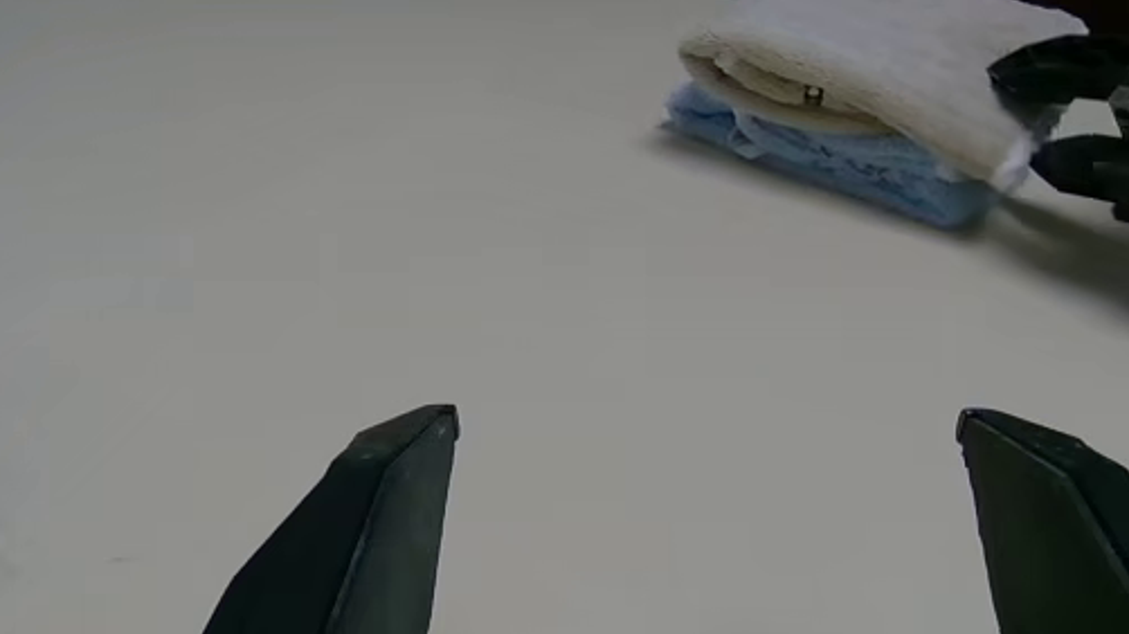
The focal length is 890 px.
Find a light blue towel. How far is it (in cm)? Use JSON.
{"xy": [851, 174], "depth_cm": 43.0}
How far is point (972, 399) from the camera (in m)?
0.296
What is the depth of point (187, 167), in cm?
45.0
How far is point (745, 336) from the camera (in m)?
0.326
